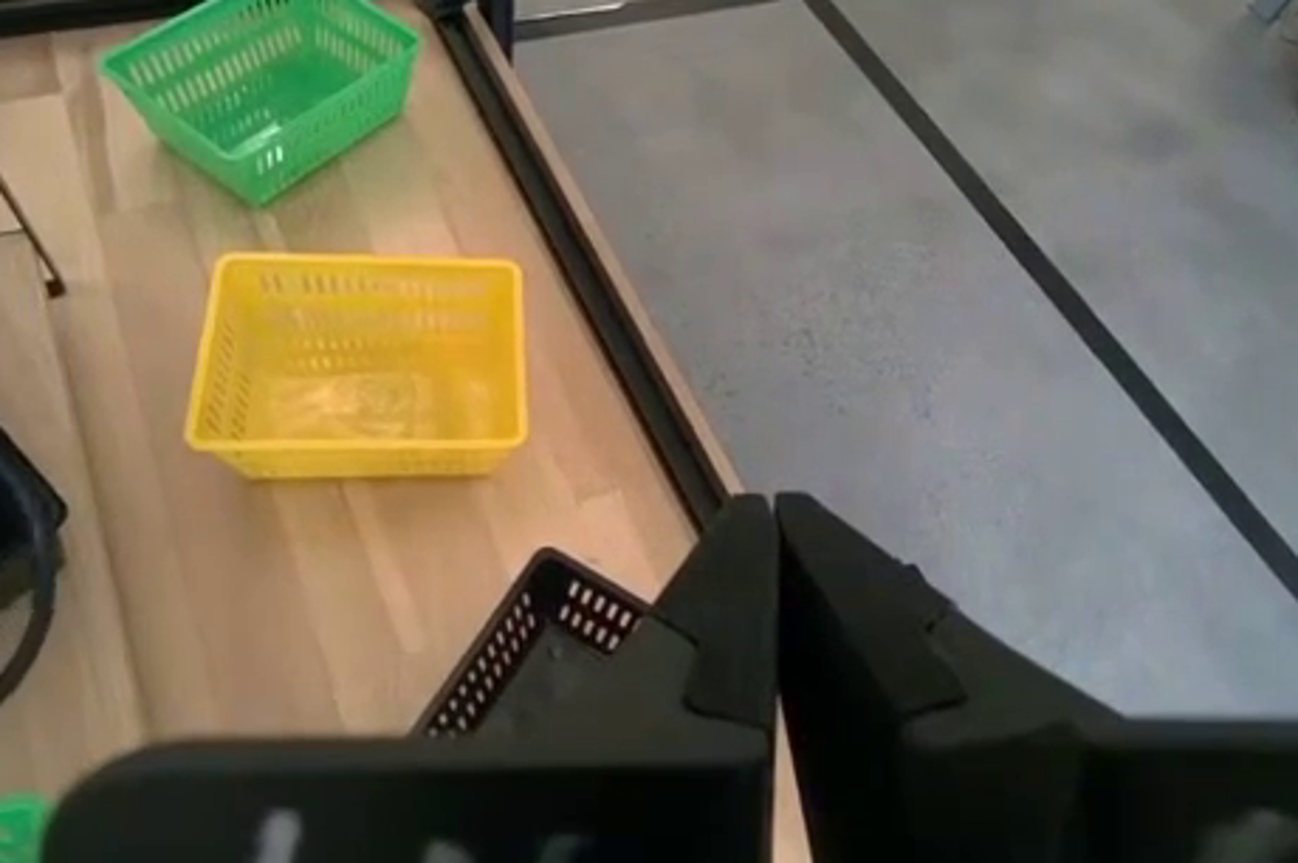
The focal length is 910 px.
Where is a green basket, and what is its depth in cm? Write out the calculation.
Position in the image: (272, 74)
Edges: (165, 143), (374, 3)
Apparent size = √((374 − 165)² + (143 − 3)²) = 252 px
Physical size ≈ 15.4 cm
Depth = focal length × physical size / apparent size = 910 × 15.4 / 252 = 55.6 cm
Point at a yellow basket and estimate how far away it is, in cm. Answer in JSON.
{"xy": [359, 376], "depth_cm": 49.7}
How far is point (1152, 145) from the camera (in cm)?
207.6
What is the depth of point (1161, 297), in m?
1.816
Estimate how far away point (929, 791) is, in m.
0.056
